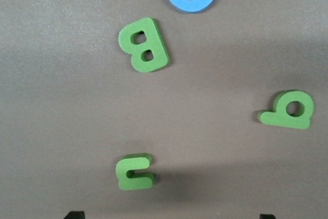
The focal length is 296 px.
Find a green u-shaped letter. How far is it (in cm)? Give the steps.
Location: (135, 170)
Edges: (132, 155), (137, 189)
Size in the image = sqrt((137 - 132)^2 + (189 - 155)^2) = 34 px
Real size ≈ 2.4 cm
Depth = focal length * real size / size in the image = 296 * 2.4 / 34 = 20.9 cm
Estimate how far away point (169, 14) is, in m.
0.183
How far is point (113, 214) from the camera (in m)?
0.217
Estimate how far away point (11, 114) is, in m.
0.202
